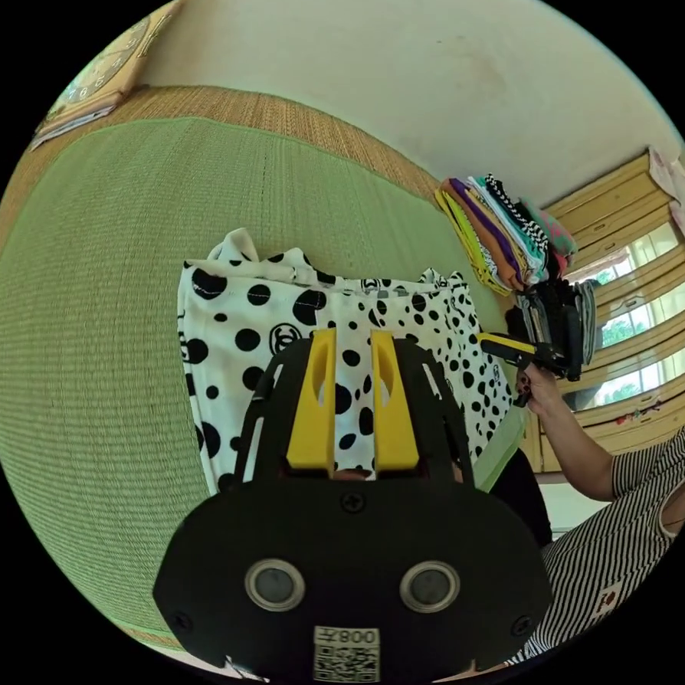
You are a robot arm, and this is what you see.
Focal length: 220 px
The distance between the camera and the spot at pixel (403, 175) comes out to 0.501 metres.
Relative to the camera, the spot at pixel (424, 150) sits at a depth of 0.562 metres.
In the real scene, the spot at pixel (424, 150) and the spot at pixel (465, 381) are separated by 0.801 metres, point to point.
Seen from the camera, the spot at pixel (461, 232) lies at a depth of 0.566 metres.
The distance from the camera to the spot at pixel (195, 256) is 0.177 metres.
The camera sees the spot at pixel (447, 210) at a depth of 0.578 metres.
